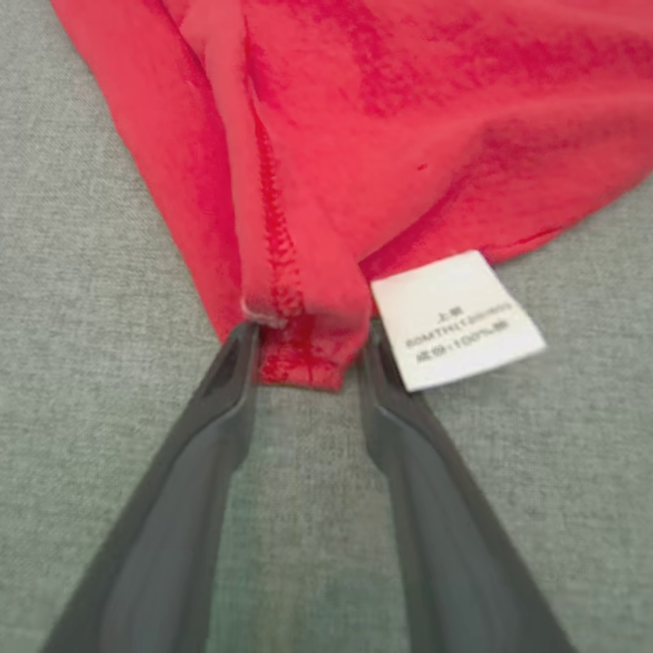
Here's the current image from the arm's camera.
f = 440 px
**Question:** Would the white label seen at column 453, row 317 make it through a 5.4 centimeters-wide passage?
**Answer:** Yes.

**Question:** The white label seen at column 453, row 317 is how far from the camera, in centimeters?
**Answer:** About 9.4 centimeters.

